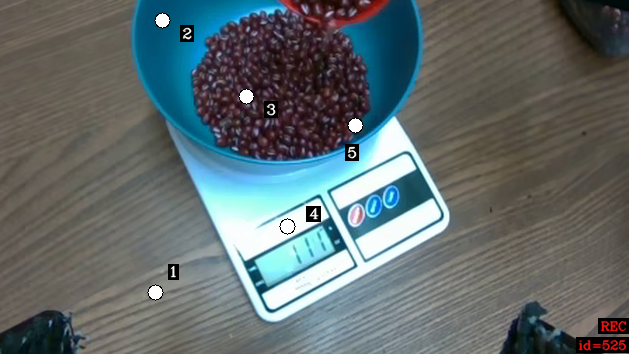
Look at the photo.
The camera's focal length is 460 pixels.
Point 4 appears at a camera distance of 31.5 centimetres.
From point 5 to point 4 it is 8.3 centimetres.
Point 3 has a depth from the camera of 31.1 centimetres.
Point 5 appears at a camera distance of 30.6 centimetres.
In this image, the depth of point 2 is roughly 28.4 centimetres.
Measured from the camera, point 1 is 31.4 centimetres away.
